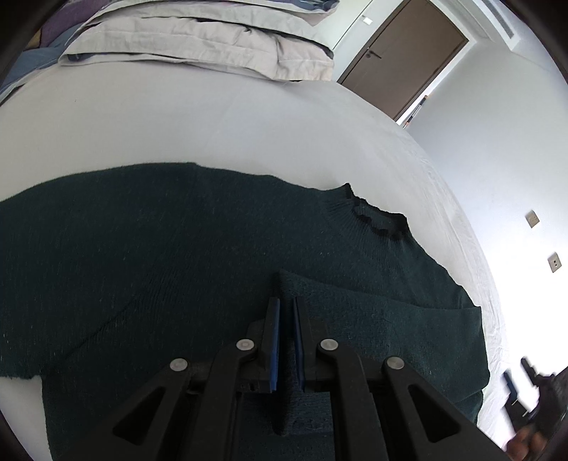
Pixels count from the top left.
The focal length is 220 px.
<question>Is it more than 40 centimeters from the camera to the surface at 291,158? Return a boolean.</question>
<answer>False</answer>
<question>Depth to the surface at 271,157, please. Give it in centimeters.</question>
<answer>I'd estimate 23 centimeters.</answer>
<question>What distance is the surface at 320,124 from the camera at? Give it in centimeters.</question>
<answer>The camera is 35 centimeters from the surface at 320,124.</answer>
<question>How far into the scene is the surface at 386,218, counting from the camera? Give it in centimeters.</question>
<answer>Somewhere near 25 centimeters.</answer>
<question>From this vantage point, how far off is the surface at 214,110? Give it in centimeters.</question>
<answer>It's 24 centimeters away.</answer>
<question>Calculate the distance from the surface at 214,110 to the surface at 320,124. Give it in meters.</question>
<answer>I'd say 0.20 meters.</answer>
